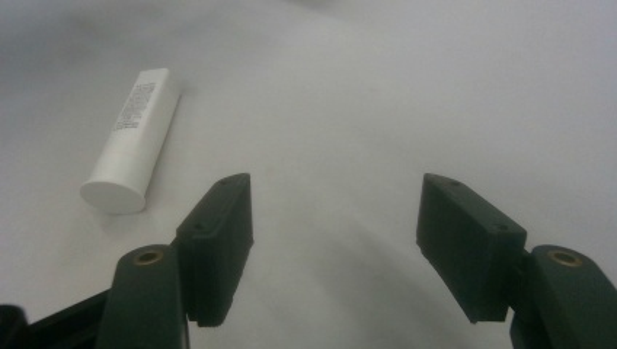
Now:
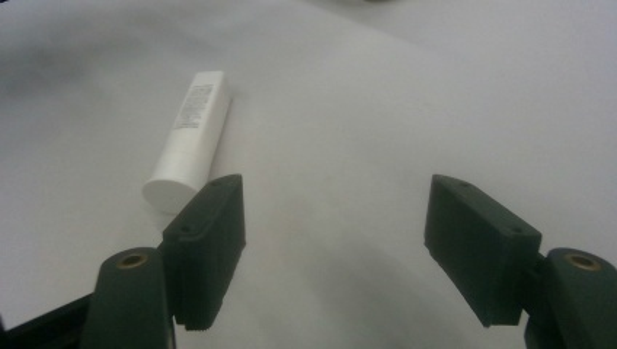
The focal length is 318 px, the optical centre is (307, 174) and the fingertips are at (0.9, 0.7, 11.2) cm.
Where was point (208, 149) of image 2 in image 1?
[151, 148]
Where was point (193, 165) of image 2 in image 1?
[132, 166]
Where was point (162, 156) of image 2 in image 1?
[101, 157]
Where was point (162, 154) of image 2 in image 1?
[101, 155]
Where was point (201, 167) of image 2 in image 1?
[141, 168]
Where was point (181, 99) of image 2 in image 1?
[122, 99]
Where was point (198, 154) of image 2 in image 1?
[138, 155]
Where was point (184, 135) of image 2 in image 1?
[124, 136]
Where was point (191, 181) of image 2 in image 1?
[130, 182]
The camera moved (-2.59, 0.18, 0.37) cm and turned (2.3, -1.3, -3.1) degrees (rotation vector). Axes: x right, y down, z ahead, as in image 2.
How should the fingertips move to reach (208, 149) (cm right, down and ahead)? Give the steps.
In image 1: (151, 148)
Lens distortion: small
With the camera's turn undone = (151, 148) rotated by (-2.3, 1.3, 3.1) degrees = (162, 153)
Disparity in x = 162 - 208 = -46 px
Pixels from centre = 162 - 307 = -145 px
Depth = (focal length * move right - pixels from centre * move ahead) / disparity = (318 * (-2.59) - (-145) * 0.37) / (-46) = (-823.62 - (-53.65)) / (-46) = -769.97 / (-46) = 16.7 cm
Right of the camera = (x - centre x) * depth / focal length = (208 - 307) * 16.7 / 318 = -5.2 cm
Down from the camera = (y - centre y) * depth / focal length = (149 - 174) * 16.7 / 318 = -1.3 cm
Offset = (right, down, depth) - fingertips = (-5.2, -1.3, 16.7) - (0.9, 0.7, 11.2) = (-6.1, -2.0, 5.5) cm
Is that point where the fingertips would close? no
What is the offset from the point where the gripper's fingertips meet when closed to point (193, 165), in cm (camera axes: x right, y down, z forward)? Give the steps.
In image 1: (132, 166)
Lens distortion: small
With the camera's turn undone = (132, 166) rotated by (-2.3, 1.3, 3.1) degrees = (142, 170)
Disparity in x = 142 - 193 = -51 px
Pixels from centre = 142 - 307 = -165 px
Depth = (focal length * move right - pixels from centre * move ahead) / disparity = (318 * (-2.59) - (-165) * 0.37) / (-51) = (-823.62 - (-61.05)) / (-51) = -762.57 / (-51) = 15.0 cm
Right of the camera = (x - centre x) * depth / focal length = (193 - 307) * 15.0 / 318 = -5.4 cm
Down from the camera = (y - centre y) * depth / focal length = (165 - 174) * 15.0 / 318 = -0.4 cm
Offset = (right, down, depth) - fingertips = (-5.4, -0.4, 15.0) - (0.9, 0.7, 11.2) = (-6.3, -1.1, 3.8) cm
Is that point where the fingertips would close? no
